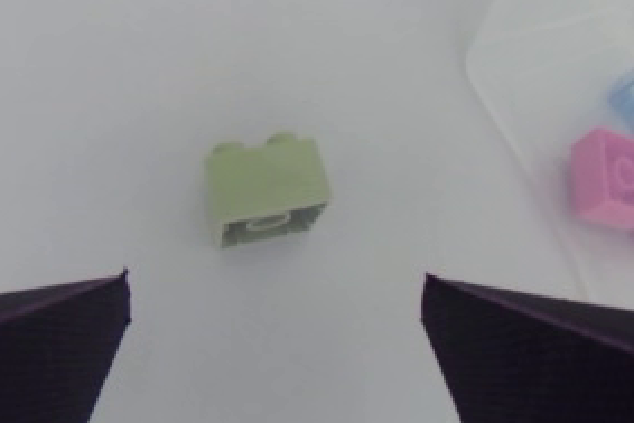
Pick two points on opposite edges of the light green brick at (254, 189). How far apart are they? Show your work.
Actual span ≈ 3.2 cm
Endpoints: (206, 199), (325, 175)
Apparent span = √((325 − 206)² + (199 − 175)²) = 121 px
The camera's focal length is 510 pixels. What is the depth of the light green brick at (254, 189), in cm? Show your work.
Distance from the camera = focal length × actual span ÷ apparent span = 510 × 3.2 ÷ 121 = 13.5 cm
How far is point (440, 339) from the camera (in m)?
0.09
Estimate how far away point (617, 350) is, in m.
0.05
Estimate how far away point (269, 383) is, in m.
0.14
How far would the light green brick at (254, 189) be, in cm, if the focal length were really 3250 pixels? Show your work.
Distance from the camera = focal length × actual span ÷ apparent span = 3250 × 3.2 ÷ 121 = 86.0 cm
